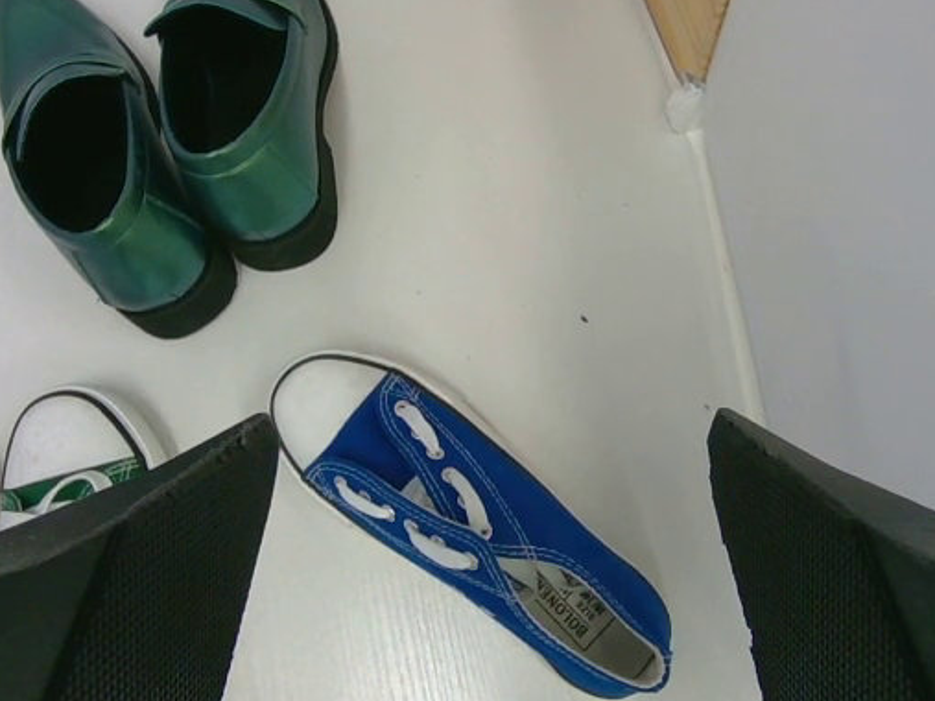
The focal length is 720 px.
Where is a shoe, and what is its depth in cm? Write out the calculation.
Position in the image: (401, 458)
Edges: (284, 372), (668, 656)
Apparent span = √((668 - 284)² + (656 - 372)²) = 478 px
Real span ≈ 24.1 cm
Depth = focal length · real span / apparent span = 720 · 24.1 / 478 = 36.3 cm
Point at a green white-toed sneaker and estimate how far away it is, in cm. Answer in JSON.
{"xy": [82, 443], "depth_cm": 39.0}
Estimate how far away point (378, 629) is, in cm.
38.9
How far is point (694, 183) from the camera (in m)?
0.463
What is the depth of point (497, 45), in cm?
50.7
